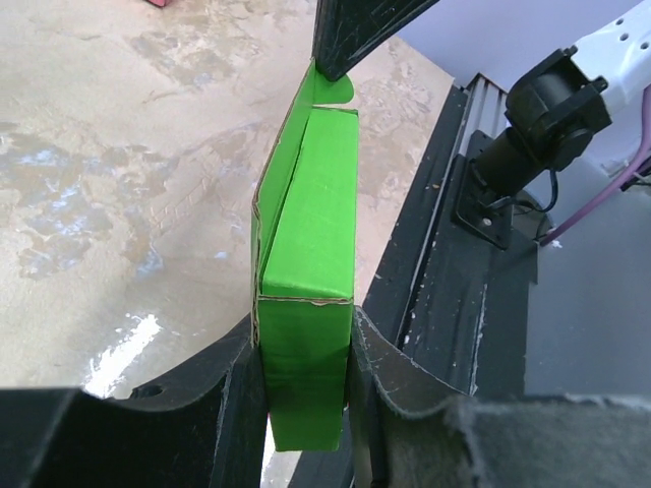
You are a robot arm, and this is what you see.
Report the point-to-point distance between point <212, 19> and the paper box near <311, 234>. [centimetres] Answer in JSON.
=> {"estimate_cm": 42.0}
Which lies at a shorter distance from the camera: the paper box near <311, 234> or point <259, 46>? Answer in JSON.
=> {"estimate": "paper box near <311, 234>"}
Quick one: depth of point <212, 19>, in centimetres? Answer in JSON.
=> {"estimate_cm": 42.8}
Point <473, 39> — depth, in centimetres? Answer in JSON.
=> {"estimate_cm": 63.7}
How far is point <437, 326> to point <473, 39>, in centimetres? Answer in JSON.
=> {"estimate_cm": 52.9}
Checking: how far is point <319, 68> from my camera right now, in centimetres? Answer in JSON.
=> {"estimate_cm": 17.5}
